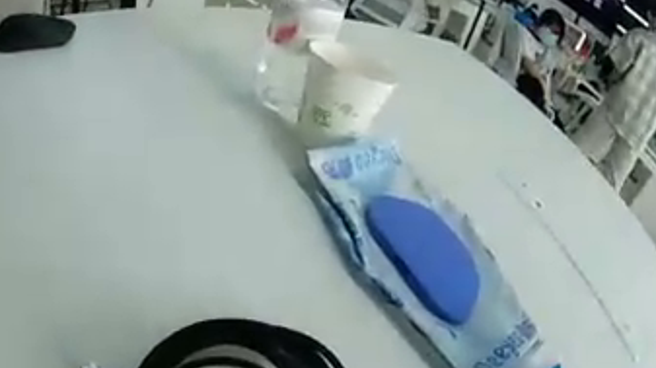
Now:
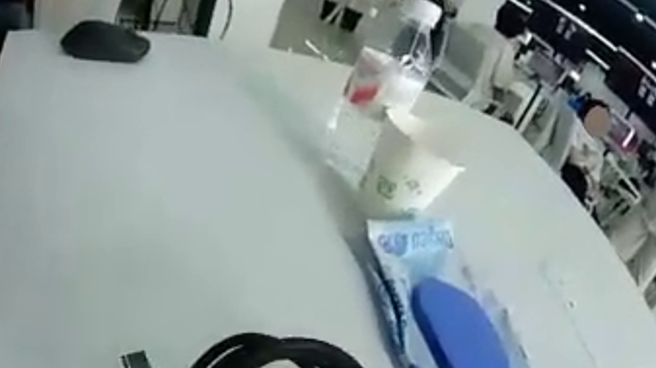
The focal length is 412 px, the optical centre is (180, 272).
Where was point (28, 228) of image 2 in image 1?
out of view
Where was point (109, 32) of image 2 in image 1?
[34, 22]
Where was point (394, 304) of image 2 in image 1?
[346, 224]
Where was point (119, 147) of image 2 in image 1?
[58, 127]
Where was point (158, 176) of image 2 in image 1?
[98, 146]
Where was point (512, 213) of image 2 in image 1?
[463, 125]
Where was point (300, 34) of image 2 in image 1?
out of view
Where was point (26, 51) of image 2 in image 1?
out of view
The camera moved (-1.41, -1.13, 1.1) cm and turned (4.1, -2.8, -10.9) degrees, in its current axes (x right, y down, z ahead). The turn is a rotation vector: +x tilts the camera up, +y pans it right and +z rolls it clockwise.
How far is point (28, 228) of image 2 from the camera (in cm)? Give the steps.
Match in image 1: out of view, so can't triangulate
Depth by eye ≈ 23.3 cm
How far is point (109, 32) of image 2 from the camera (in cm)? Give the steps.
Match in image 1: (34, 22)
Lens distortion: too large to triangulate
Depth by eye ≈ 39.2 cm
